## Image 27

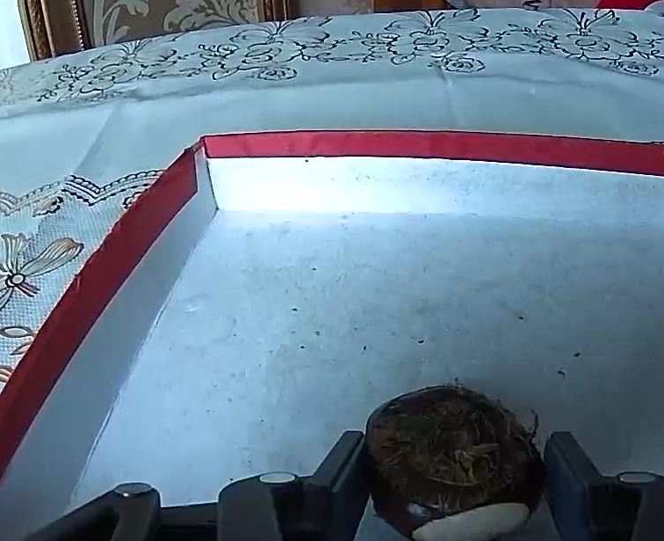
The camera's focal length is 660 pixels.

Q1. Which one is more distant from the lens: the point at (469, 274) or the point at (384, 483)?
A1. the point at (469, 274)

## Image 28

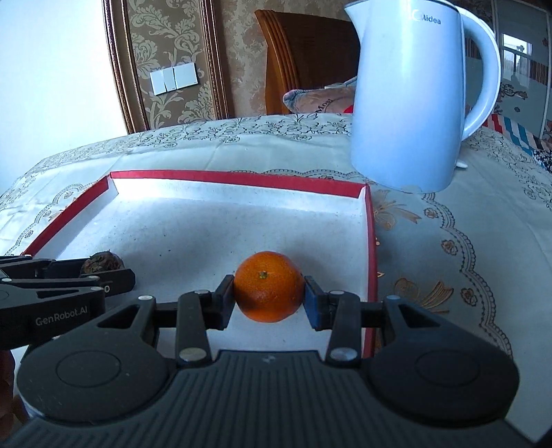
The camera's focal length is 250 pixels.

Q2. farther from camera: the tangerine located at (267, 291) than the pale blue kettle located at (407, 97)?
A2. no

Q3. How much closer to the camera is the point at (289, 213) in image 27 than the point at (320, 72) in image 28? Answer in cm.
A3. 82.8 centimetres

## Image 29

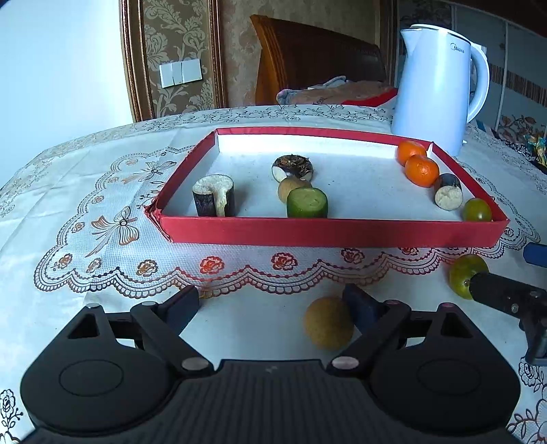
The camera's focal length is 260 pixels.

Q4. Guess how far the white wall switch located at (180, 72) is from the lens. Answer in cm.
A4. 77.5 centimetres

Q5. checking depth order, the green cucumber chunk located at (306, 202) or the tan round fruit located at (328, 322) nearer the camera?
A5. the tan round fruit

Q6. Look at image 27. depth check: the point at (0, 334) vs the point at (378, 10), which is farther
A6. the point at (378, 10)

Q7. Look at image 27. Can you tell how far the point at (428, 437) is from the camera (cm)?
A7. 14.3 centimetres

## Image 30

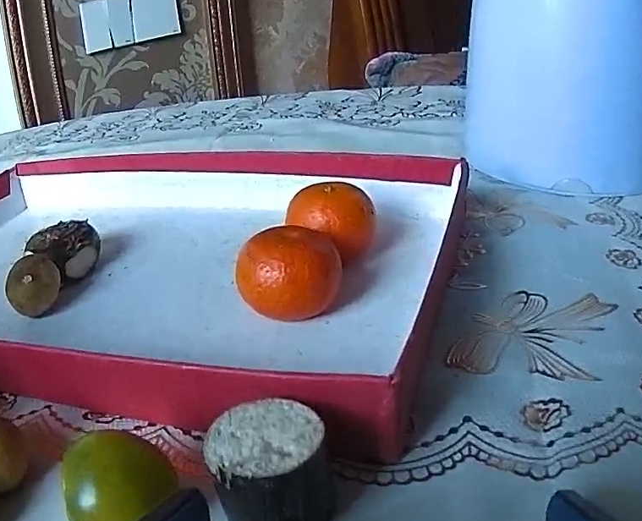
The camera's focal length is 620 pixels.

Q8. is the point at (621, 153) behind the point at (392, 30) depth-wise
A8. no

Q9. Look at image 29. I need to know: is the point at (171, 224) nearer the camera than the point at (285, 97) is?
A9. yes

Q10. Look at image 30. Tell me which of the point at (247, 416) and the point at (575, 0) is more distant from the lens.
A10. the point at (575, 0)

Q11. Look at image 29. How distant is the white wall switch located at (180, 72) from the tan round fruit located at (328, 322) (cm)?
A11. 96.7 centimetres

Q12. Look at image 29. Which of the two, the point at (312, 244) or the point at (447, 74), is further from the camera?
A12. the point at (447, 74)

